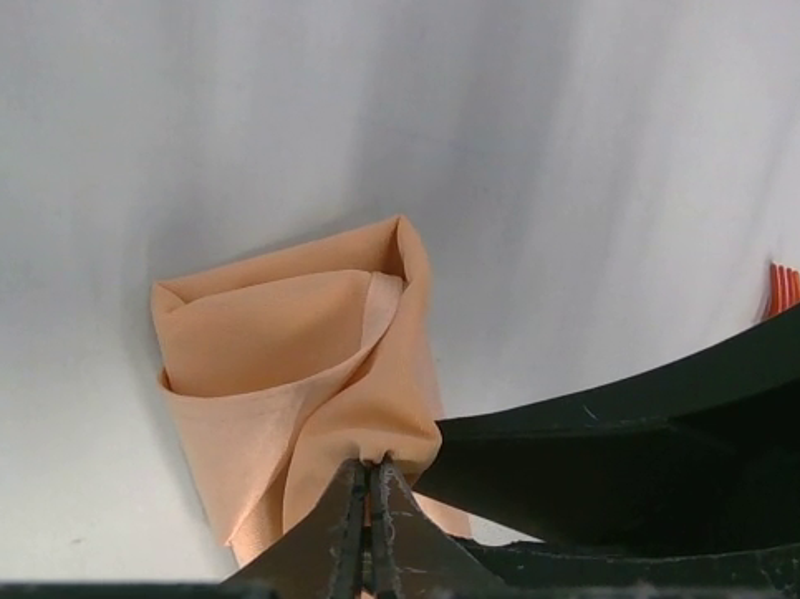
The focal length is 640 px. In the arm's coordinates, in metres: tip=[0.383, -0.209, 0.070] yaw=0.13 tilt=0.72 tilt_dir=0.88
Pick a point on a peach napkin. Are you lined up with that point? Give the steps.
Peach napkin: pixel (298, 369)
Spot straight below the gripper: (273, 395)
Offset right in the image ≈ -0.003 m
Offset up in the image ≈ 0.018 m
Image right, in the arm's axes = (cos(yaw), sin(yaw)) = (cos(0.13), sin(0.13)) = (0.992, 0.130)
Image up, in the arm's axes = (-sin(yaw), cos(yaw)) = (-0.130, 0.992)
Move = offset right × image right + offset up × image up = -0.003 × (0.992, 0.130) + 0.018 × (-0.130, 0.992) = (-0.005, 0.017) m
Goal = tip + move = (0.383, -0.209) + (-0.005, 0.017) = (0.378, -0.192) m
Length of the move = √((-0.005)² + 0.017²) = 0.018 m
Lined up (within 0.02 m)? 0.018 < 0.02, so yes
